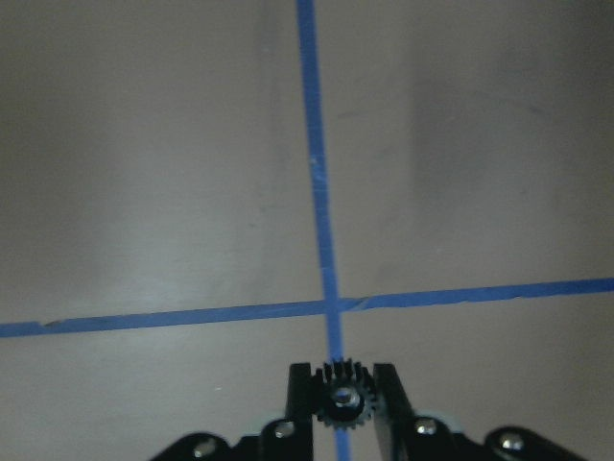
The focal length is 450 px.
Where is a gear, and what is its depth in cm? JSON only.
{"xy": [343, 383], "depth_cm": 14.0}
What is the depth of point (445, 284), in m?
0.291
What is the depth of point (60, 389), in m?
0.305
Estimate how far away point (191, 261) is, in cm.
28.3
